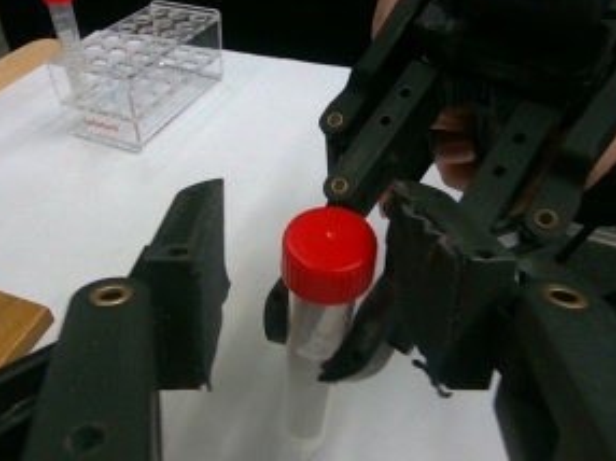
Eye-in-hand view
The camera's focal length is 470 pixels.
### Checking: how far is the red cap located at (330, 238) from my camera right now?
10.3 centimeters

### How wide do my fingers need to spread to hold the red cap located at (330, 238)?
2.0 centimeters

